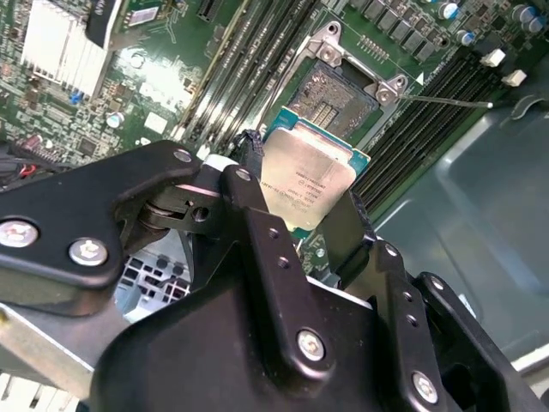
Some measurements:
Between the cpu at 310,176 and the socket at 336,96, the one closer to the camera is the cpu.
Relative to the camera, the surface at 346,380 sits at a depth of 6.9 centimetres.
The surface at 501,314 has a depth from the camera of 16.0 centimetres.
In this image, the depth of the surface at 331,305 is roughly 8.7 centimetres.
